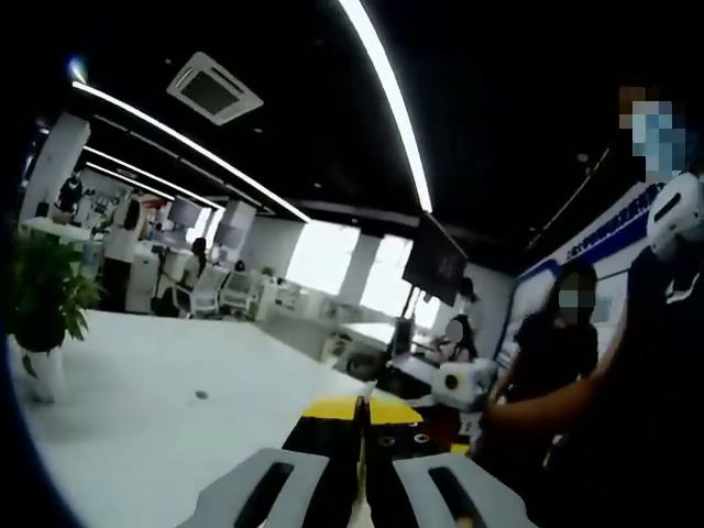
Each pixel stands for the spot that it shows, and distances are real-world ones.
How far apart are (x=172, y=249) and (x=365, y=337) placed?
2.693 meters

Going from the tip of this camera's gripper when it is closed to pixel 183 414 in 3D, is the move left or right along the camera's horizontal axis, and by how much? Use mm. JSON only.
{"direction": "left", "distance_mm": 417}

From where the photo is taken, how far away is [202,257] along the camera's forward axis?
90.28 inches

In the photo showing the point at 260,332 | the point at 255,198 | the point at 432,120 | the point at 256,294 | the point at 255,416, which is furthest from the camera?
the point at 255,198

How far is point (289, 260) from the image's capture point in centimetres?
557.2

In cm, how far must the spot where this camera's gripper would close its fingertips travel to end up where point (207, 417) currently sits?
52.8

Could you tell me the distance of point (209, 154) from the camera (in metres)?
2.729

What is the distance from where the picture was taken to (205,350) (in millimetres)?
718

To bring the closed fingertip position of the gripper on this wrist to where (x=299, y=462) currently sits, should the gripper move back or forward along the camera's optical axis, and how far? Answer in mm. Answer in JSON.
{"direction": "back", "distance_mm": 73}

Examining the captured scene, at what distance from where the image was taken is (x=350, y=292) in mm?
5174

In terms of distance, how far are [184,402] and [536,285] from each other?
396.6cm

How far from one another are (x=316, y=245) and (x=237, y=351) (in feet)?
16.218

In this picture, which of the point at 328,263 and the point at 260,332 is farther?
the point at 328,263

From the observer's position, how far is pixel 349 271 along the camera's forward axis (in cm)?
527.3

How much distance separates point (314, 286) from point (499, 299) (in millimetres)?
4105

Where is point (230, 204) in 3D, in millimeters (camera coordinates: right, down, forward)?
(-3701, -2310, 5404)

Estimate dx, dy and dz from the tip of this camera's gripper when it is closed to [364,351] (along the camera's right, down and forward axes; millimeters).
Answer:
(10, 642, 2337)

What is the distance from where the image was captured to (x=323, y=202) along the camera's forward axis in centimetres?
459.5

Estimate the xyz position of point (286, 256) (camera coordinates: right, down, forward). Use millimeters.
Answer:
(-1944, -766, 5612)

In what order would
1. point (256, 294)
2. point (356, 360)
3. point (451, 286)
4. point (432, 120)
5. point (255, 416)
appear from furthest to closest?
point (256, 294)
point (356, 360)
point (432, 120)
point (451, 286)
point (255, 416)

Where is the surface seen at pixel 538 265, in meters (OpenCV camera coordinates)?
(2.820, -0.351, 2.988)

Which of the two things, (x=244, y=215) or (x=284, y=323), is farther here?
(x=244, y=215)

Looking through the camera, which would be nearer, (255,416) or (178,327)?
(255,416)

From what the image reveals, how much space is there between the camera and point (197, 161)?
3.403m

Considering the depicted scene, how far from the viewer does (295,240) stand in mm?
5642

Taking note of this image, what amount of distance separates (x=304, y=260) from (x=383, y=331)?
11.057ft

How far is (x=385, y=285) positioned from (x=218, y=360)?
4.431 metres
